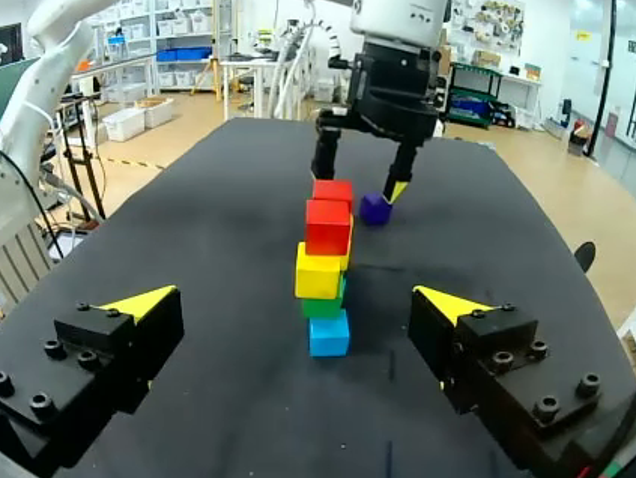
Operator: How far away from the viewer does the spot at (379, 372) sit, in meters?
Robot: 0.248 m, roughly.
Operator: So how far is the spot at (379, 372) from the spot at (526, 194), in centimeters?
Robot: Close to 46.5 cm.
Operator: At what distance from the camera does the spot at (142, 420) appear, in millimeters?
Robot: 187 mm.
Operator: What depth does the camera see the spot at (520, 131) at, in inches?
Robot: Close to 144.9 in.
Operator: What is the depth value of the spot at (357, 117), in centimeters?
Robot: 31.9 cm or so.
